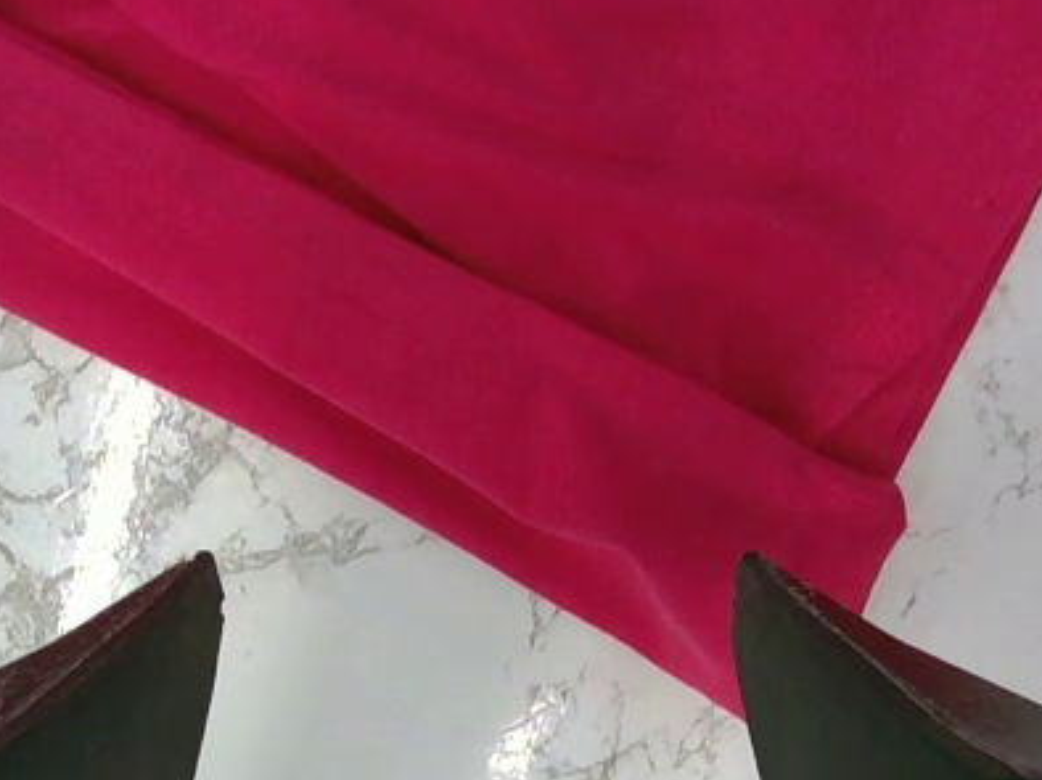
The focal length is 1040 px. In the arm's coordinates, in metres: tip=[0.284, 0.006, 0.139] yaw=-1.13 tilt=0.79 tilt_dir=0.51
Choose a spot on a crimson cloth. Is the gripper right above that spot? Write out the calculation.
Crimson cloth: at (572, 167)
Going straight down, the gripper lands at: (507, 495)
Gap right in the picture ≈ 0.016 m
Gap up in the picture ≈ 0.081 m
Picture right, in the arm's axes = (cos(yaw), sin(yaw)) = (cos(-1.13), sin(-1.13)) = (0.427, -0.904)
Picture up, in the arm's axes = (-sin(yaw), cos(yaw)) = (0.904, 0.427)
Move = gap right × picture right + gap up × picture up = 0.016 × (0.427, -0.904) + 0.081 × (0.904, 0.427) = (0.080, 0.020) m
Target = tip + move = (0.284, 0.006) + (0.080, 0.020) = (0.364, 0.026) m
Distance to move = √(0.080² + 0.020²) = 0.082 m
Lined up (within 0.02 m)? 0.082 ≥ 0.02, so no
